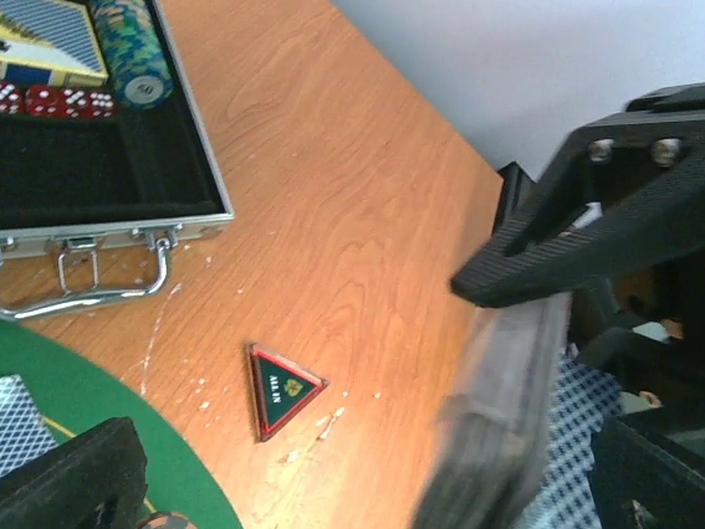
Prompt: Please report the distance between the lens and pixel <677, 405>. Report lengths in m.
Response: around 0.133 meters

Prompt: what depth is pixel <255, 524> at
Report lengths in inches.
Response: around 11.8 inches

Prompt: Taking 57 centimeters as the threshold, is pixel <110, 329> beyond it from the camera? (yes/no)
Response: no

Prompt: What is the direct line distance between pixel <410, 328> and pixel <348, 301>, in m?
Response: around 0.073 meters

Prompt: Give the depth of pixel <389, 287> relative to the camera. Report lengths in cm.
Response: around 46.3 centimeters

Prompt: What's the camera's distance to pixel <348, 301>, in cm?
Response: around 42.5 centimeters

